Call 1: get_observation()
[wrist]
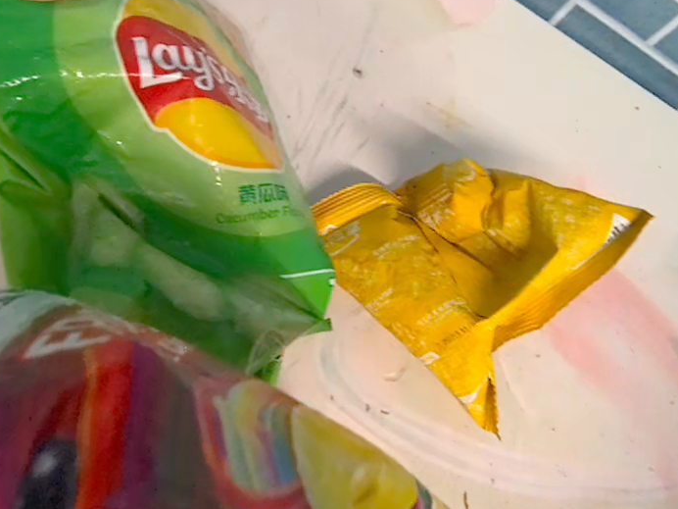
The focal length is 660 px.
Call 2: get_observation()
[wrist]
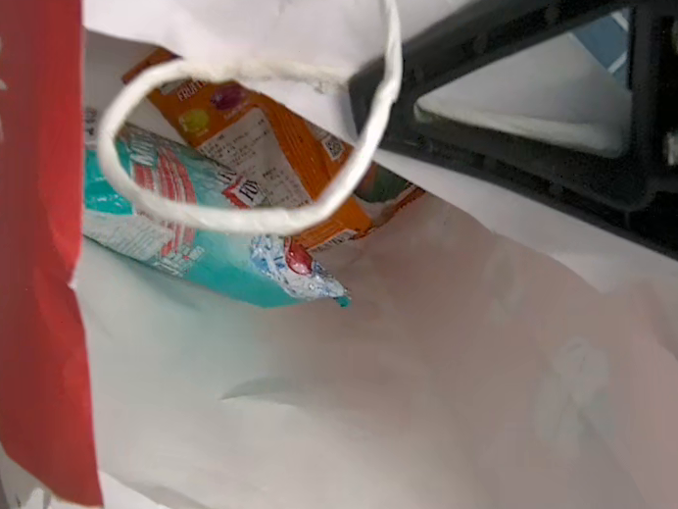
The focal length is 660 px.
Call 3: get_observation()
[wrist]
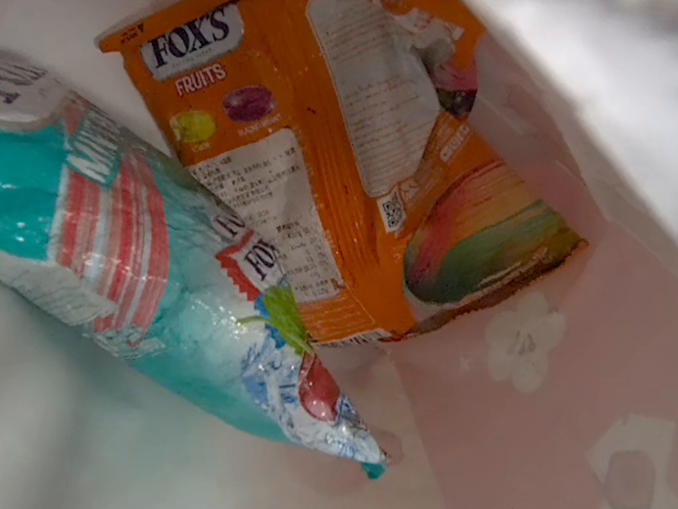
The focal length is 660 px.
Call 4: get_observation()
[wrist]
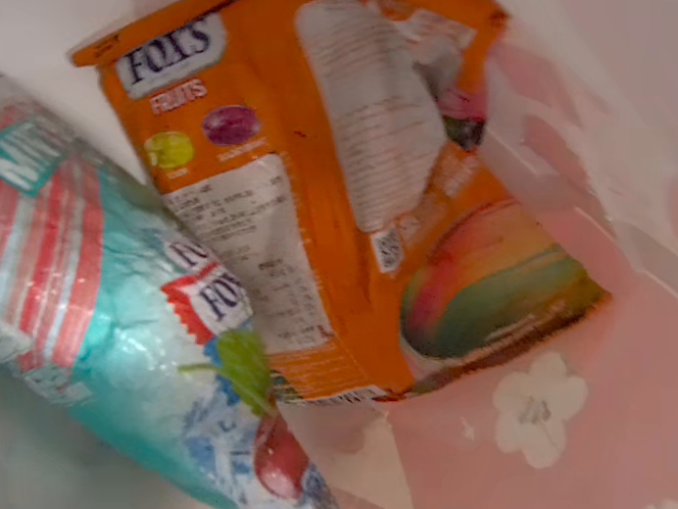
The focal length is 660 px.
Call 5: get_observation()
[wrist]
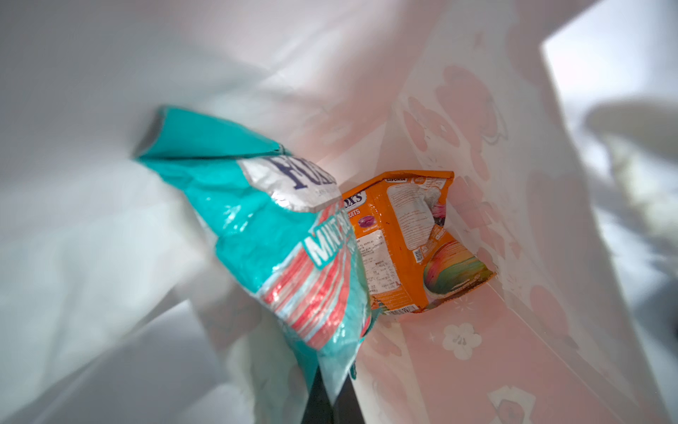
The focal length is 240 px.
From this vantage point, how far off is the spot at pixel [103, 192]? About 62mm.
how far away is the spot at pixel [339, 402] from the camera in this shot About 70mm.
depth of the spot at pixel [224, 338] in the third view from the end About 191mm.
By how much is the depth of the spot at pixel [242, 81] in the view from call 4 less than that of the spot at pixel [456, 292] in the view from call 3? 37mm.
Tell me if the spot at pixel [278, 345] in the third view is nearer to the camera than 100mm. No.
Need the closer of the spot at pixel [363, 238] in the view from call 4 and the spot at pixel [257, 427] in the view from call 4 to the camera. The spot at pixel [257, 427] in the view from call 4.
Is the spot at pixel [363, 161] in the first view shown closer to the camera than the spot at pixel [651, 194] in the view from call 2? No.
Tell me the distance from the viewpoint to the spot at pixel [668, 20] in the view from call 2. About 114mm.
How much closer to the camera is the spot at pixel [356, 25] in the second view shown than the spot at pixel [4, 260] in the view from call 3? 39mm.
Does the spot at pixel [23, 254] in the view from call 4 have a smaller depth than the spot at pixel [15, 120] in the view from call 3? Yes.
